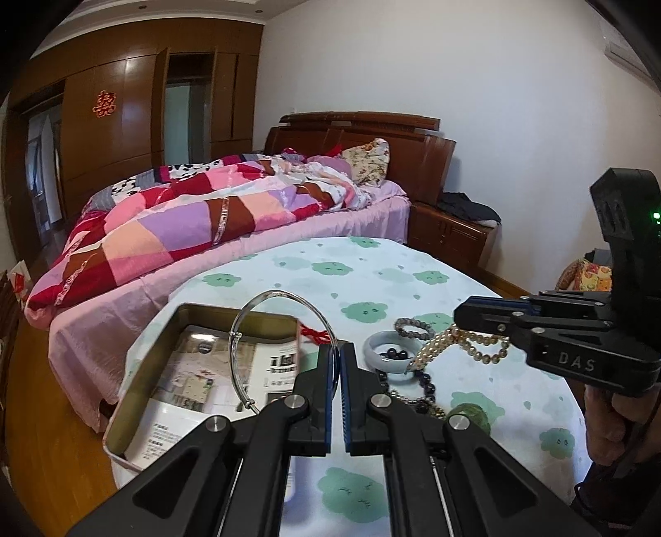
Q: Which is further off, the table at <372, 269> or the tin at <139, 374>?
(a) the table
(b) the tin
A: (a)
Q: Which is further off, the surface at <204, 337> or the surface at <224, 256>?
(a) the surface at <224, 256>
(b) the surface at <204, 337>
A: (a)
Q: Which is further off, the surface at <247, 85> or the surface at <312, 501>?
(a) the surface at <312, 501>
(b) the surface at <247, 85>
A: (b)
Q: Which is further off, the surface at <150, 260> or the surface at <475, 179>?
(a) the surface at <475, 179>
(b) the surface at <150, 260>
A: (a)
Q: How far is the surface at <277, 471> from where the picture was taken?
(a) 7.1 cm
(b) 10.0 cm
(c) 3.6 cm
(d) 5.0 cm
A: (d)
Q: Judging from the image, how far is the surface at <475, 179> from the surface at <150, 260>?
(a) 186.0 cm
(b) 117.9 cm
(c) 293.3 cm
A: (a)
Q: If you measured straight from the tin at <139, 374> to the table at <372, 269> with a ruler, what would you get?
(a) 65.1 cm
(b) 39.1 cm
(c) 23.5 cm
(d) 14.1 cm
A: (b)
